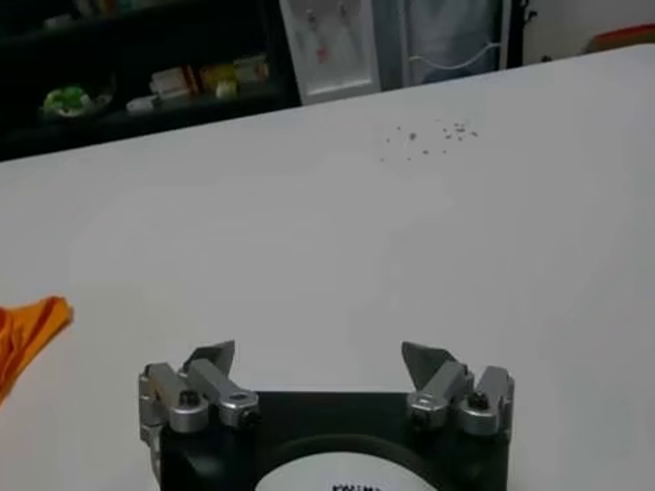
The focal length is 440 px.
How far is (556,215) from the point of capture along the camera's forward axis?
15.24 inches

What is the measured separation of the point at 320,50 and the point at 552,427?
1528 millimetres

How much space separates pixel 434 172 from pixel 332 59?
1.252 m

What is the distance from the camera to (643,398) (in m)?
0.259

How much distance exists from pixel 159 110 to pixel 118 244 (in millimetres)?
1515

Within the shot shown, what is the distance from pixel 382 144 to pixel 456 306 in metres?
0.267

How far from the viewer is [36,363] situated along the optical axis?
362mm

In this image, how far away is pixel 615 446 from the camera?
0.242 metres

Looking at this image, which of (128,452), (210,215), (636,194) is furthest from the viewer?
(210,215)

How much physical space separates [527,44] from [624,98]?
1537 mm

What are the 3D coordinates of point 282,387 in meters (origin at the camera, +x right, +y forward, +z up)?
(-0.032, 0.303, -0.099)

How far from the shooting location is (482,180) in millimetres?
446

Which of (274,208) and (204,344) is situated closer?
(204,344)

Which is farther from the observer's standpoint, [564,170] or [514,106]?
[514,106]

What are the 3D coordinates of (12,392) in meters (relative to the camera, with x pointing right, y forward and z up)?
(-0.261, 0.342, -0.122)

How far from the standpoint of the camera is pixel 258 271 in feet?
1.316

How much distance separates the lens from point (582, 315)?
1.008ft

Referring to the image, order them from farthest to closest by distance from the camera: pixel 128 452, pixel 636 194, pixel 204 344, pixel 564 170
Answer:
pixel 564 170
pixel 636 194
pixel 204 344
pixel 128 452

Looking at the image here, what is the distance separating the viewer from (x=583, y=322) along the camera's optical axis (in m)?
0.303

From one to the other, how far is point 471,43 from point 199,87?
116.7 cm

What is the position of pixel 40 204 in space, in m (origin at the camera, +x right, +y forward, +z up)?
(-0.411, 0.596, 0.058)

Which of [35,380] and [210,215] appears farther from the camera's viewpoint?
[210,215]

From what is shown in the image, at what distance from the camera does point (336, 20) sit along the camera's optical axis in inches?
58.40
